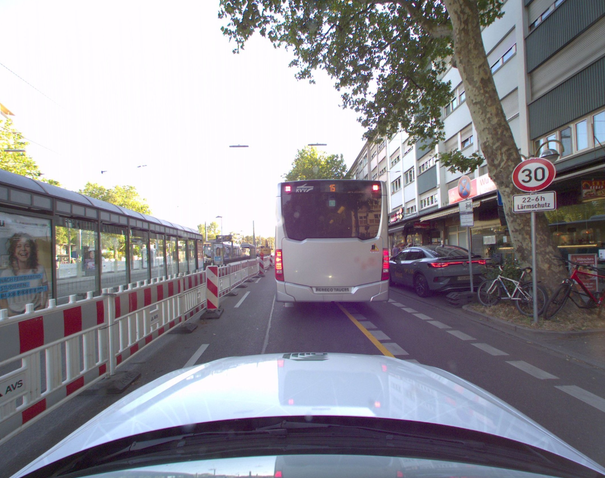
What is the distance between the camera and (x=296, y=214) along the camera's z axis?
6.02m

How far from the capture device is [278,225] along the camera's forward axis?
6027mm

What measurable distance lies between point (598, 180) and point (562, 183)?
1.41 m

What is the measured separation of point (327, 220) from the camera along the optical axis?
598cm

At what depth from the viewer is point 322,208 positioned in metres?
5.98

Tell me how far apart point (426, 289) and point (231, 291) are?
6470 mm

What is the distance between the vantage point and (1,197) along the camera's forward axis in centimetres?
449

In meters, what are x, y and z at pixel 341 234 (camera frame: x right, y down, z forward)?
(0.85, -0.09, 6.01)

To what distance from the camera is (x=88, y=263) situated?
2.86 m

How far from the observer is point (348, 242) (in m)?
5.97

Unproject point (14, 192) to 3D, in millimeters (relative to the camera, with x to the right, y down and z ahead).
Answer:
(-4918, -778, 4707)

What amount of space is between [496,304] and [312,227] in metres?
4.51

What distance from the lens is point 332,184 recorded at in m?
6.10

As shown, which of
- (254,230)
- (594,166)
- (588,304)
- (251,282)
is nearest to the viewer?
(588,304)

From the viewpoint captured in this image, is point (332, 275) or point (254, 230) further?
point (254, 230)

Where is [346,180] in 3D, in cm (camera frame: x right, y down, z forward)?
(98, -126, 607)

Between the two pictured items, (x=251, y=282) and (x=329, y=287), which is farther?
(x=251, y=282)

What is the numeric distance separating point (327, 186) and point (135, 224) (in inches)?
254

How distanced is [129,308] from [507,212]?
645 cm

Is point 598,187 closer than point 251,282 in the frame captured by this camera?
Yes

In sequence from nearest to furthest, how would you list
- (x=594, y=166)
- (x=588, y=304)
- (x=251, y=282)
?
(x=588, y=304), (x=594, y=166), (x=251, y=282)

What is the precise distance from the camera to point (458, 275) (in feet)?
25.6

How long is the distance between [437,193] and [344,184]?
16.3 m
